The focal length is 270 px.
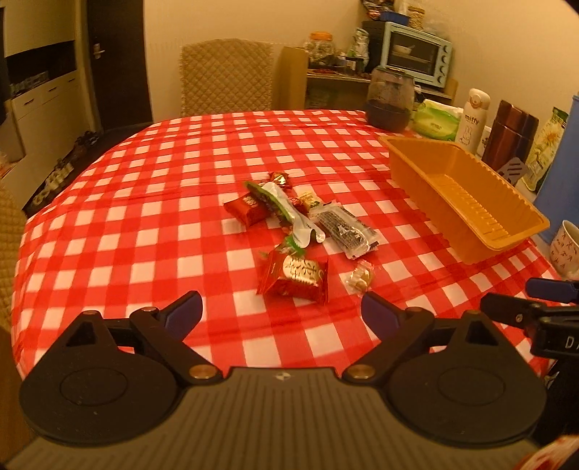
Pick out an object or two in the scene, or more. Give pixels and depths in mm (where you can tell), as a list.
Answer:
- small clear-wrapped candy (359, 277)
- red packet (248, 210): 310 mm
- small red foil sweet (280, 178): 380 mm
- dark biscuit packet (344, 230): 298 mm

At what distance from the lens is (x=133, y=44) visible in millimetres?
2034

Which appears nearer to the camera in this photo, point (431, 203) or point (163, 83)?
point (431, 203)

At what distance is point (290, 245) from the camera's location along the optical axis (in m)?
0.283

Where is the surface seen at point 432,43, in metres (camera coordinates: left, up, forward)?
(-0.791, 0.968, 0.996)

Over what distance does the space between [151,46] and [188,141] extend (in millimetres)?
1052

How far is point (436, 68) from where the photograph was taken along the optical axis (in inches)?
43.31

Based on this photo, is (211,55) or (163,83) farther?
(163,83)

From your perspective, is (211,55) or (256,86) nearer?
(211,55)

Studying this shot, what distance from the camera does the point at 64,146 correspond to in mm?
1907

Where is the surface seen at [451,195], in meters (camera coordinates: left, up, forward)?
(-0.306, 0.059, 0.415)

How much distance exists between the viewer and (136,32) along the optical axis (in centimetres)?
195.4

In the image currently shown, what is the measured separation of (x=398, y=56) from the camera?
106.6cm

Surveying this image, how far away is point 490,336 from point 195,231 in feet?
1.005

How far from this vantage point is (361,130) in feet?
1.967

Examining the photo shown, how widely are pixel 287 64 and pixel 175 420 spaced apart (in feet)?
4.578

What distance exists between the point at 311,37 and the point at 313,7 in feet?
0.753

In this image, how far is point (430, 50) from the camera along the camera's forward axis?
1043 mm
